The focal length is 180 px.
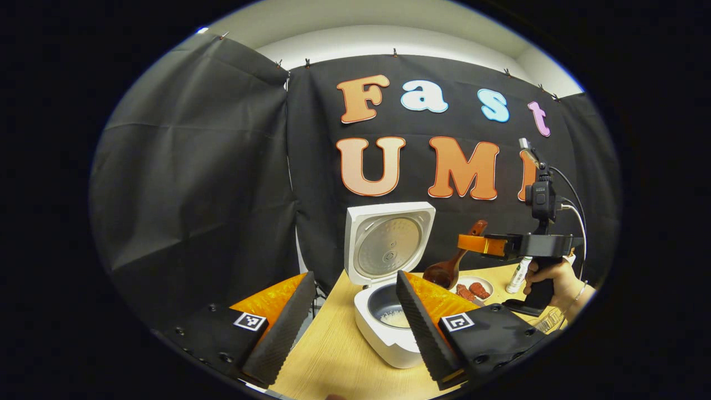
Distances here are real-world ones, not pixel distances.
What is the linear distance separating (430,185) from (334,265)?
73.2 cm

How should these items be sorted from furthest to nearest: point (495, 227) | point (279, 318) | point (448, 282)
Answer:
point (495, 227)
point (448, 282)
point (279, 318)

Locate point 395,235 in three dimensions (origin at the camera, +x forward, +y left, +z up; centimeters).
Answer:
(40.1, -9.3, -9.5)

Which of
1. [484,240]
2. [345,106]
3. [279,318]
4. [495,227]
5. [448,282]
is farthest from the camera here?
[345,106]

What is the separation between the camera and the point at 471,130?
67.9cm

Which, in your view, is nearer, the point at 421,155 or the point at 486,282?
the point at 486,282

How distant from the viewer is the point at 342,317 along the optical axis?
1.506 ft

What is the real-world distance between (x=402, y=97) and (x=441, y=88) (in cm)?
23.3

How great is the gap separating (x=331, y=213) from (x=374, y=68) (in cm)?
98.7

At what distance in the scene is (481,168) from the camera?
685 millimetres

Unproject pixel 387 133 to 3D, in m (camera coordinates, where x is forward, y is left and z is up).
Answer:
(0.793, -0.154, 0.362)

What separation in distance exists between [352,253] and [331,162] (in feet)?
2.133

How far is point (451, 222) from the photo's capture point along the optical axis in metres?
0.757

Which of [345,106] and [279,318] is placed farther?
[345,106]

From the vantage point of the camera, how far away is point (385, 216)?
1.192 ft

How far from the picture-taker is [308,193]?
92.6cm

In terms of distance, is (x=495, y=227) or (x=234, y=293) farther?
(x=495, y=227)

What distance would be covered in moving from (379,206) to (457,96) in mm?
847

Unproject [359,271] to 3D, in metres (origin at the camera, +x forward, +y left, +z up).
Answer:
(0.389, -0.009, -0.193)

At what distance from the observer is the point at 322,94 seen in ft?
2.763

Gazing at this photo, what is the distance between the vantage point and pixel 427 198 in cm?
78.2

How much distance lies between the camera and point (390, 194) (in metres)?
0.831

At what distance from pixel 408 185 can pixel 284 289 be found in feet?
2.516
